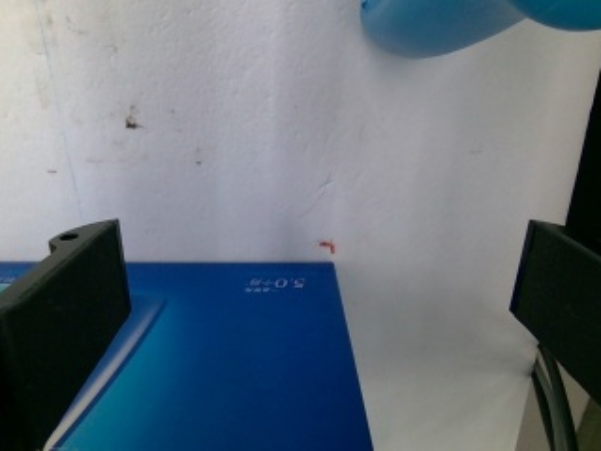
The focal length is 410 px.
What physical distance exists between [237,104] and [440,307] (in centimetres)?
18.3

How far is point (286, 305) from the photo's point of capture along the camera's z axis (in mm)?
210

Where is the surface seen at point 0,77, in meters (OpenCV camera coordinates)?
(-0.165, -0.081, 0.216)

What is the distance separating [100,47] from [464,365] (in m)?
0.31

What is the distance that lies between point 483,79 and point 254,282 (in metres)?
0.17

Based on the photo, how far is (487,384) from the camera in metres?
0.30

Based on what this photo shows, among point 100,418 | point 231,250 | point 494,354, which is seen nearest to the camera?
point 100,418

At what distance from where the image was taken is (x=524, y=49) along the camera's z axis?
0.22 meters

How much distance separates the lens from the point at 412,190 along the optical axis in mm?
246

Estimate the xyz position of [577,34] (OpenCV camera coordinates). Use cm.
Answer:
(14.6, -10.1, 22.0)

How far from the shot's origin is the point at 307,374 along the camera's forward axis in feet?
0.54

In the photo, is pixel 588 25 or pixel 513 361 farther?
pixel 513 361

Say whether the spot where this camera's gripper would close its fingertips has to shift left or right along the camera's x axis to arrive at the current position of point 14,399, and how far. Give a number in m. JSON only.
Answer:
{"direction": "left", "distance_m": 0.048}

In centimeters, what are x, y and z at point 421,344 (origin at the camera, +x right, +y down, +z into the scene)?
(8.3, 8.2, 28.4)

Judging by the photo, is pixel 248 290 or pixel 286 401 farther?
pixel 248 290

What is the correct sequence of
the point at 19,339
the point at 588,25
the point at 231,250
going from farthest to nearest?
the point at 231,250, the point at 588,25, the point at 19,339

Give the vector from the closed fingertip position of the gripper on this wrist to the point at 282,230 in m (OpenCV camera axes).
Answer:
(-0.016, -0.005, 0.138)

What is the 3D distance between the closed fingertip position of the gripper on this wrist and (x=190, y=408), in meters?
0.08

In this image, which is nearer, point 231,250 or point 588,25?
point 588,25

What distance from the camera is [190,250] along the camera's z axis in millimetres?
254

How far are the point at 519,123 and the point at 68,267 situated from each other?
24.1cm

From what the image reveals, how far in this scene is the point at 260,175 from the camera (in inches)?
9.43

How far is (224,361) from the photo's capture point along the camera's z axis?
169 millimetres

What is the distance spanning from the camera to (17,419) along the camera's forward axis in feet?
0.20

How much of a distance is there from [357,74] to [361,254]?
107mm

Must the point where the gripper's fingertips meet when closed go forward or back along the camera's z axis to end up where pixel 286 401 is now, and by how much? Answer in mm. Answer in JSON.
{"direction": "forward", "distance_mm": 36}

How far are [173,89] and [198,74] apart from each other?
0.02 m
